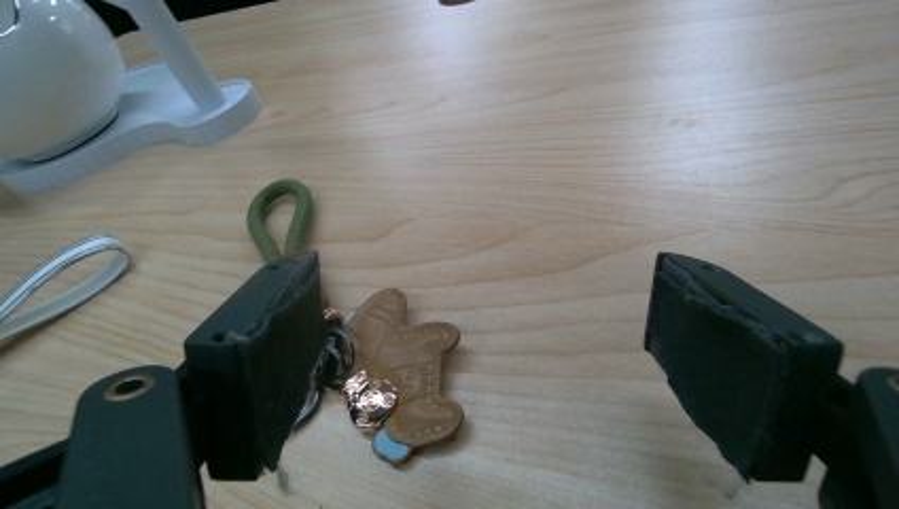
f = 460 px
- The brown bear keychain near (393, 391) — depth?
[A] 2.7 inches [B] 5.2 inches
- [B]
